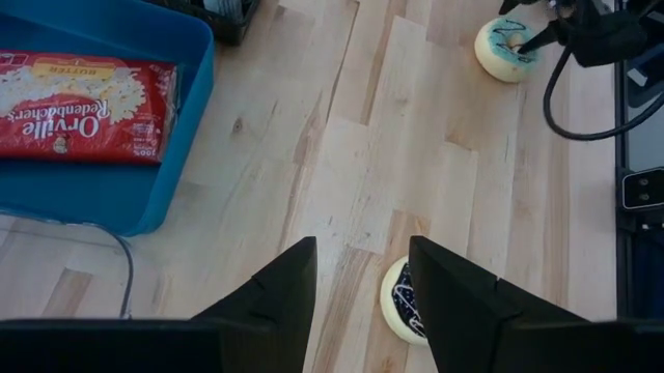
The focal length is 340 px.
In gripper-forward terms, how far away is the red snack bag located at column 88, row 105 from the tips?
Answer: 18.8 cm
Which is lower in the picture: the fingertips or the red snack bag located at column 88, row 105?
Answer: the fingertips
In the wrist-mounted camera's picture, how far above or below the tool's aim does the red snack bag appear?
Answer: 2.7 cm up
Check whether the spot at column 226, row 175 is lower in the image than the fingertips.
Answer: no
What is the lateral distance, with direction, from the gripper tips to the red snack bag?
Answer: 21.7 cm to the left
